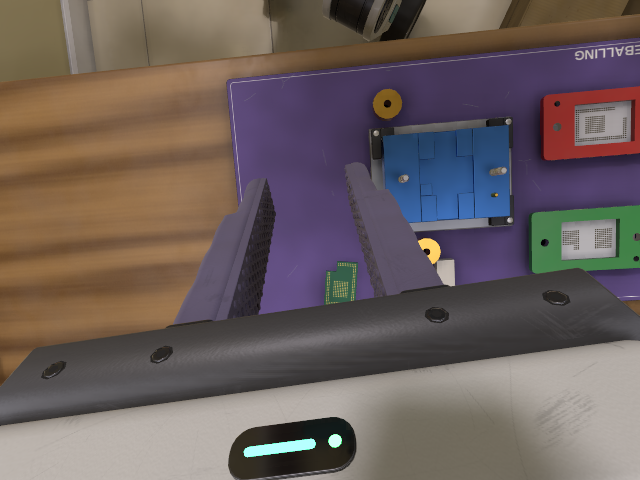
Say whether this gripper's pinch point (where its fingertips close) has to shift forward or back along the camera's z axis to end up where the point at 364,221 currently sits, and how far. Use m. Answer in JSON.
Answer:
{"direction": "back", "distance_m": 0.070}

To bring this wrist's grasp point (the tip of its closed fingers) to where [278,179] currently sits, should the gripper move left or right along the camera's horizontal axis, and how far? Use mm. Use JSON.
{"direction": "left", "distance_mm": 33}

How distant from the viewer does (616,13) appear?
32.40 inches

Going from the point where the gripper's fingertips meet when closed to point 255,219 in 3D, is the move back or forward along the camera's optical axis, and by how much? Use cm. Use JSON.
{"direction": "back", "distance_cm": 5.1}

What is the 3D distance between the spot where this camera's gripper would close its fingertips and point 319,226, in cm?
12.9

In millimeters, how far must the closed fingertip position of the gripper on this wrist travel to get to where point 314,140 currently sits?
135

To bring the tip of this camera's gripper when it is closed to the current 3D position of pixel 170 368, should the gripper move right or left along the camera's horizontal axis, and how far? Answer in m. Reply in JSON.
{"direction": "left", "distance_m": 0.024}

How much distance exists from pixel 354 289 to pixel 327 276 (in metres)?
0.03

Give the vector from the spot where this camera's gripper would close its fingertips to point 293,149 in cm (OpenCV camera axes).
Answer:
(-1.8, -5.5, 12.1)

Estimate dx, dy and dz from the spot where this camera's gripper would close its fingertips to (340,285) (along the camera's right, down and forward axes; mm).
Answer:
(26, 73, 130)

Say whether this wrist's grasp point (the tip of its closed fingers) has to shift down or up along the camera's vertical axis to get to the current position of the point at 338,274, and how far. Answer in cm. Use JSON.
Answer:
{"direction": "down", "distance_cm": 6.2}

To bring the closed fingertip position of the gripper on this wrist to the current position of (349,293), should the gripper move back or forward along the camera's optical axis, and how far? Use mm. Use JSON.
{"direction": "forward", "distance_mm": 130}

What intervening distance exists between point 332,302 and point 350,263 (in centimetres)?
4.2

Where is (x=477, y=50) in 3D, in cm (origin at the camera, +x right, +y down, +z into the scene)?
(14.1, -17.0, 31.5)

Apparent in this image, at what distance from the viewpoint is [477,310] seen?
0.07m

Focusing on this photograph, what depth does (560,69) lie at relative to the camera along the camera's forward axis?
12.00 inches

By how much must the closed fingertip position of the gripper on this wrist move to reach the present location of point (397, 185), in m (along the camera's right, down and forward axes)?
(0.073, -0.018, 0.097)

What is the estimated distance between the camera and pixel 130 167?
0.35 metres

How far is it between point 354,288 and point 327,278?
27 millimetres

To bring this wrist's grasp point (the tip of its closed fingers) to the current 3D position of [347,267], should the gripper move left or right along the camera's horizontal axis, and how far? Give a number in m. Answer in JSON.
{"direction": "right", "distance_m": 0.033}
